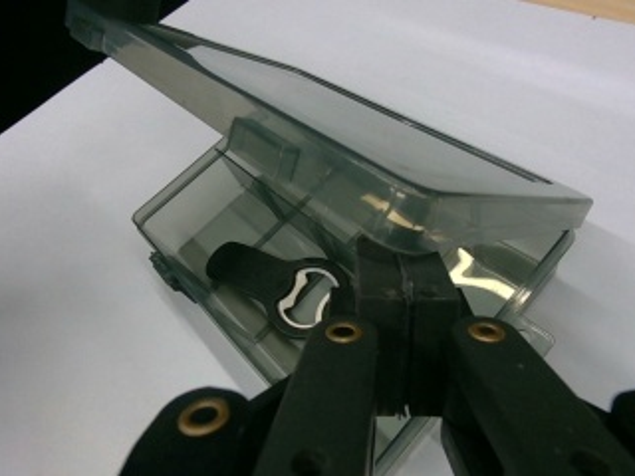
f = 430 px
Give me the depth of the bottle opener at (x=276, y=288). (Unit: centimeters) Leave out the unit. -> 23.4
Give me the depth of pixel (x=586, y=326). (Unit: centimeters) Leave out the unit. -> 18.0
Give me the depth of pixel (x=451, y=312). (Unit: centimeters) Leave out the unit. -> 7.5
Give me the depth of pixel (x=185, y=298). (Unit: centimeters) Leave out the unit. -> 26.7
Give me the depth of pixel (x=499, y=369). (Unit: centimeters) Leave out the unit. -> 6.0
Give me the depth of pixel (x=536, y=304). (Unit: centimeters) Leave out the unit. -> 19.3
